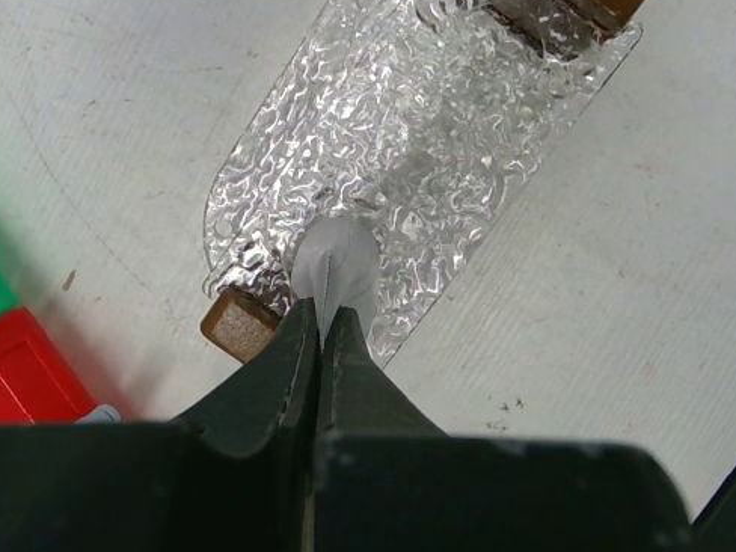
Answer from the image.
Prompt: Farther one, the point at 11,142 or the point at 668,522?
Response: The point at 11,142.

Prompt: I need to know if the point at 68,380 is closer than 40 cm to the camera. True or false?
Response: True.

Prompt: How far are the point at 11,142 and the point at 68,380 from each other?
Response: 12.1 cm.

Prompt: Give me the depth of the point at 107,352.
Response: 30.4 cm.

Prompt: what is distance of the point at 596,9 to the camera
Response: 19.4 cm.

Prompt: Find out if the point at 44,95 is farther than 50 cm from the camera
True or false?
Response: False.

